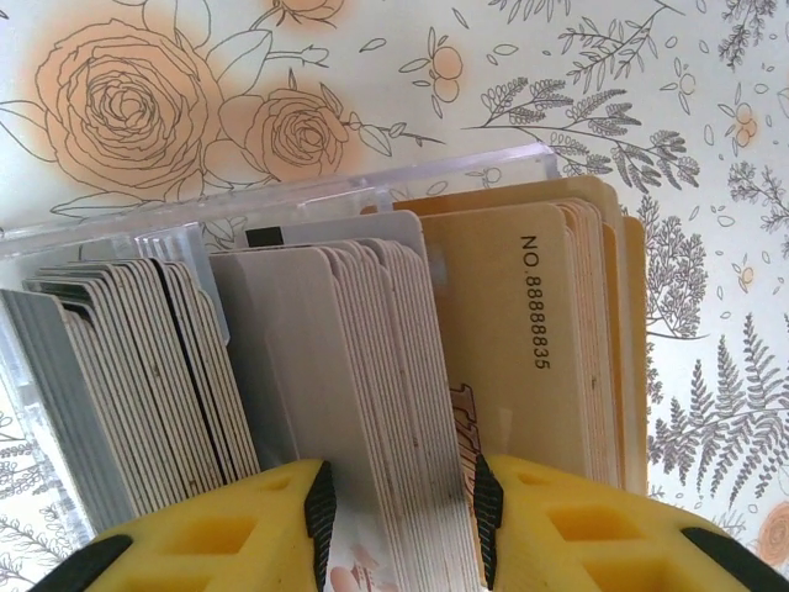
What distance is the tan cards near (529, 347) from the robot's fingertips? [cm] A rough figure will do. Write numbers in words.
Answer:
four centimetres
